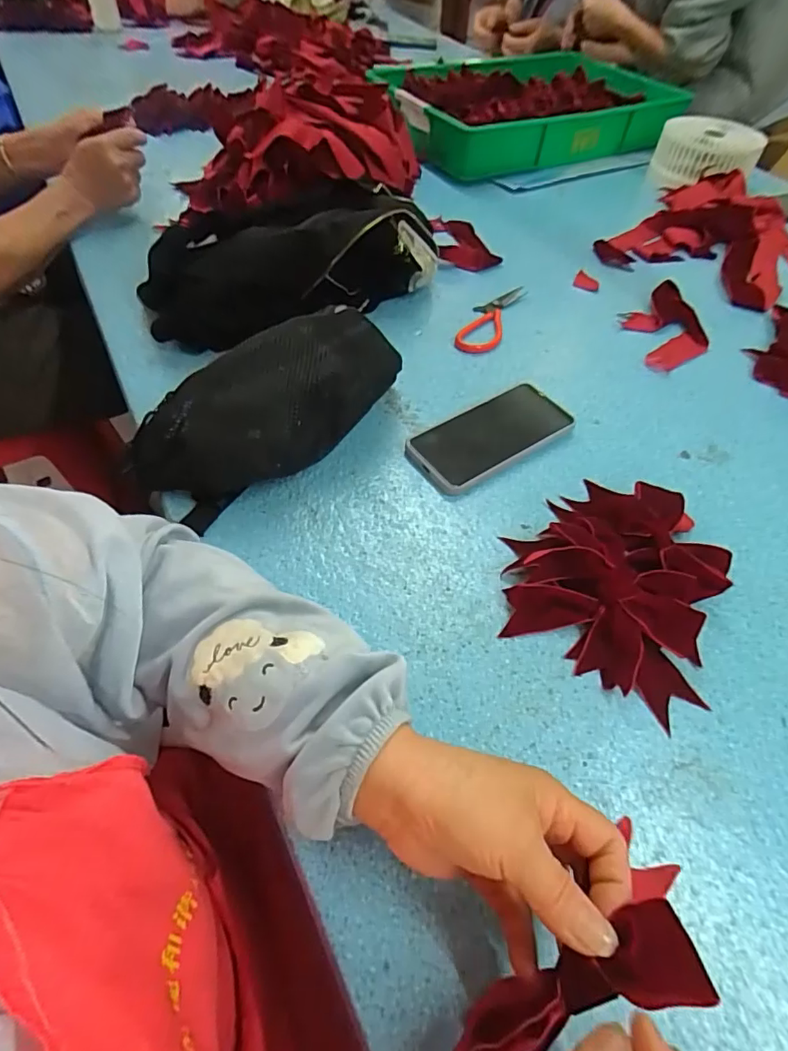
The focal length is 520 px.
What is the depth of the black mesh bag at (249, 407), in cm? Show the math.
Endpoints: (144, 488), (384, 335)
True size ~ 25.6 cm
Size in pixels = sqrt((384 - 144)**2 + (488 - 335)**2) = 285 px
Distance from the camera = focal length * true size / size in pixels = 520 * 25.6 / 285 = 46.7 cm
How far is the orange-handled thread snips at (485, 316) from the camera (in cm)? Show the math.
Endpoints: (519, 286), (470, 355)
True size ~ 10.4 cm
Size in pixels = sqrt((519 - 470)**2 + (355 - 286)**2) = 85 px
Distance from the camera = focal length * true size / size in pixels = 520 * 10.4 / 85 = 63.6 cm
